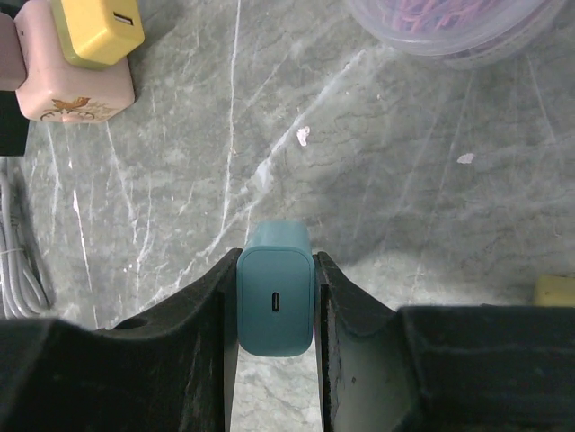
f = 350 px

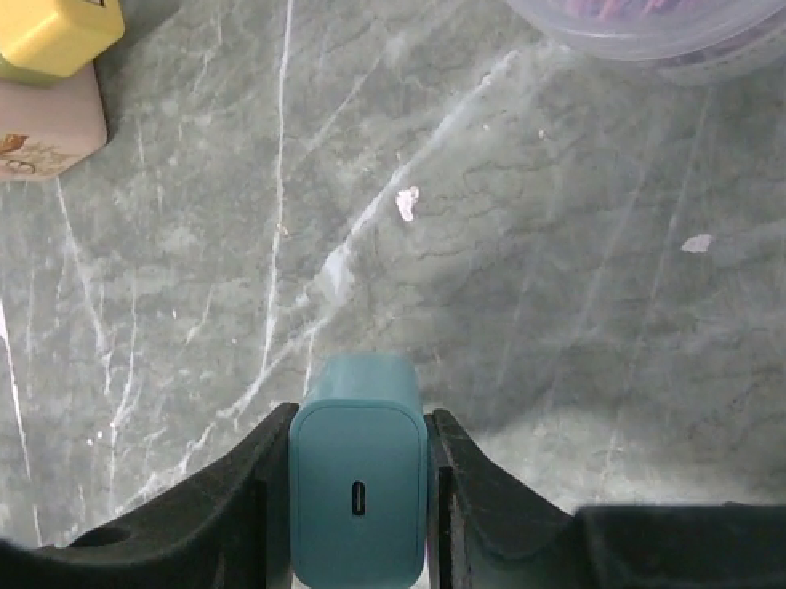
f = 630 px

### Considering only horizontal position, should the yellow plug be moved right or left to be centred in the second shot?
right

